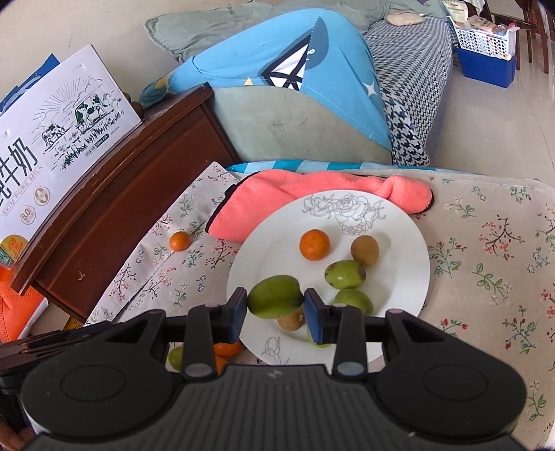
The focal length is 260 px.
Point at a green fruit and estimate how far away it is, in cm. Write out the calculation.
Location: (274, 298)
Endpoints: (267, 278), (280, 317)
Apparent size = √((280 − 267)² + (317 − 278)²) = 41 px
True size ≈ 2.3 cm
Depth = focal length × true size / apparent size = 260 × 2.3 / 41 = 14.6 cm
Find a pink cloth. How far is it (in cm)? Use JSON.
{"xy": [264, 191], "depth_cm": 35.0}
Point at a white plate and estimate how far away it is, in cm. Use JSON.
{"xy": [398, 281], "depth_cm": 20.9}
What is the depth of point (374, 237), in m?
0.25
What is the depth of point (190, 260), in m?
0.36
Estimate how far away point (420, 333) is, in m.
0.07
